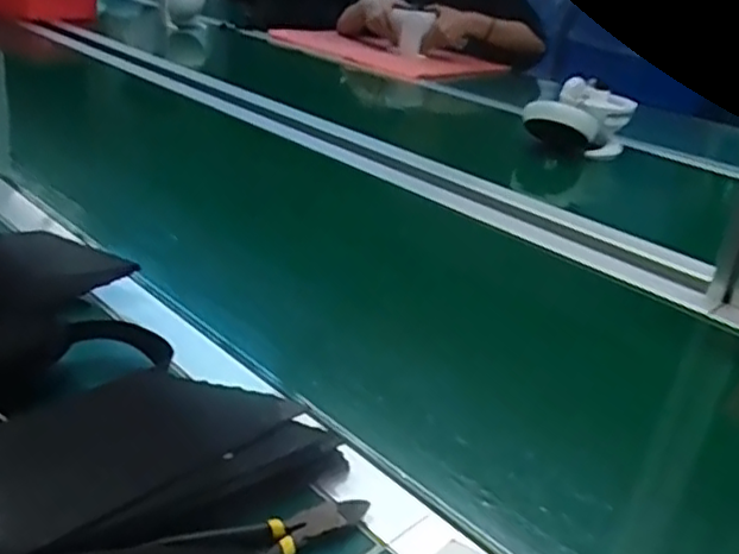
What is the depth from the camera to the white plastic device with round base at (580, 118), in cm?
115.9
